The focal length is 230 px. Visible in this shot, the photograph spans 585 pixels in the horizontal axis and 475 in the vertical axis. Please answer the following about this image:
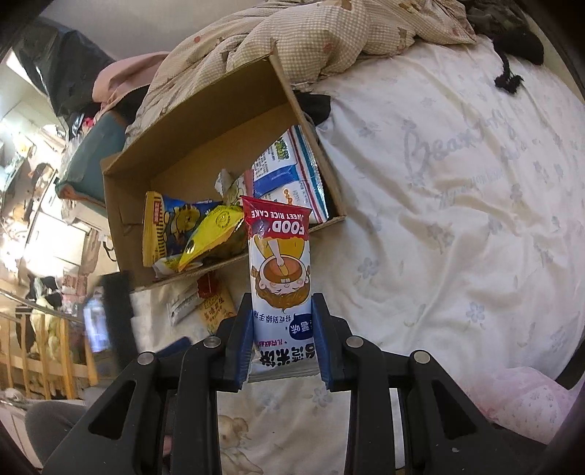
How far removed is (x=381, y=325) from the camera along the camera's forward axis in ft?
0.62

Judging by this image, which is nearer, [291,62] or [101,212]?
[291,62]

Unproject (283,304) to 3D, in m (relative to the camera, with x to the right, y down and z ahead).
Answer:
(0.000, 0.028, 0.100)

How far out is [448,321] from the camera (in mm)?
159

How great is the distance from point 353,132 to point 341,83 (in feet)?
0.47

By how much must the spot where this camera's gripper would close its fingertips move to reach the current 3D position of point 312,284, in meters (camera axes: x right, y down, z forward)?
(0.029, 0.008, 0.108)

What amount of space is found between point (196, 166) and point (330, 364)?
1.062 ft

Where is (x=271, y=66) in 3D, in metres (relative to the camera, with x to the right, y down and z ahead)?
(-0.012, -0.186, 0.184)

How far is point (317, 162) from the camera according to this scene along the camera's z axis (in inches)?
7.27

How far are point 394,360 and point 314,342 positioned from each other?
0.04 meters

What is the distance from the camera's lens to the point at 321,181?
0.612ft

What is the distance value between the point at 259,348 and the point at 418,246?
0.597ft

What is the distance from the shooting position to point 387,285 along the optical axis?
0.658ft

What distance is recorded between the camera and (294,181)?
0.637 feet

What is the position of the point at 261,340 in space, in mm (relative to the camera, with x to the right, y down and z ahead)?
(-10, 45, 97)

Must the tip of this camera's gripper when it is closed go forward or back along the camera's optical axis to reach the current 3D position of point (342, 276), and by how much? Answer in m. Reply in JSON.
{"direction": "forward", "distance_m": 0.096}

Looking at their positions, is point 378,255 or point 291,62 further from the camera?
point 291,62

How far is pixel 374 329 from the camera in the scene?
19.1 cm

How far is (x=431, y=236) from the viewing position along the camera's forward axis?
0.19m

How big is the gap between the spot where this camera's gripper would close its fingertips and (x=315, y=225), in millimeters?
84

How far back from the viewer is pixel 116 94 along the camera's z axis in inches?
23.08

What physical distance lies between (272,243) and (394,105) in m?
0.30

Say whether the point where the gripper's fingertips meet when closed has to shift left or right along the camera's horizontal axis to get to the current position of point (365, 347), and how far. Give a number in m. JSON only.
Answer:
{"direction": "right", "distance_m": 0.028}

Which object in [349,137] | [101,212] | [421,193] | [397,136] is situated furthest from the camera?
[101,212]

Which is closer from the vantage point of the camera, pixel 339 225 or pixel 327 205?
pixel 327 205

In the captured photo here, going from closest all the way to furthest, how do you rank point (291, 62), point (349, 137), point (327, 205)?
point (327, 205) < point (349, 137) < point (291, 62)

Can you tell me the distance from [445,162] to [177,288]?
16.02 inches
